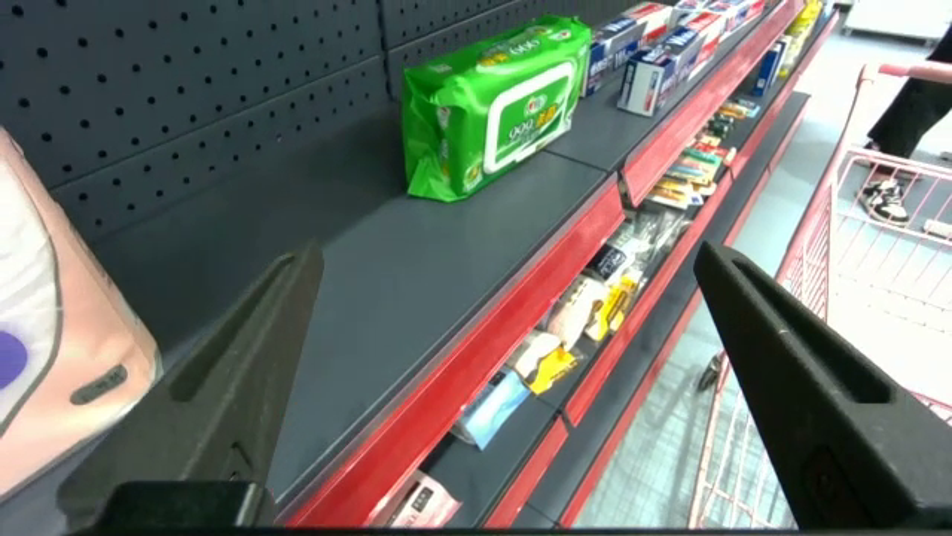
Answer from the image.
Question: In image coordinates, must the green wipes pack at pixel (491, 97) move up or down to reach the pale pink pack at pixel (81, 365)?
Answer: Down

Question: quick one: does the pale pink pack at pixel (81, 365) move right or left to get to the green wipes pack at pixel (491, 97)?
Answer: Right

Question: If the robot picked up the green wipes pack at pixel (491, 97) and set it down at the pale pink pack at pixel (81, 365), would the object move farther from the camera or closer to the camera?
Answer: Closer

Question: Does the green wipes pack at pixel (491, 97) come in wider than 20cm? Write 1 for yes and 0 for no.
Answer: 0

